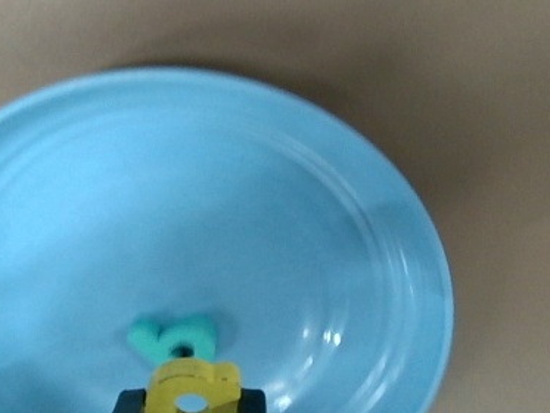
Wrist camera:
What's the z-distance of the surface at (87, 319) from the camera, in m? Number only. 0.208
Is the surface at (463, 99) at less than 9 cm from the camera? Nope
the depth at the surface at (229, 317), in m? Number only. 0.214
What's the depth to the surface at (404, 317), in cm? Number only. 21.0
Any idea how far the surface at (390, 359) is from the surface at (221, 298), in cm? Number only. 6.8
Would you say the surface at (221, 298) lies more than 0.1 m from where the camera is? Yep
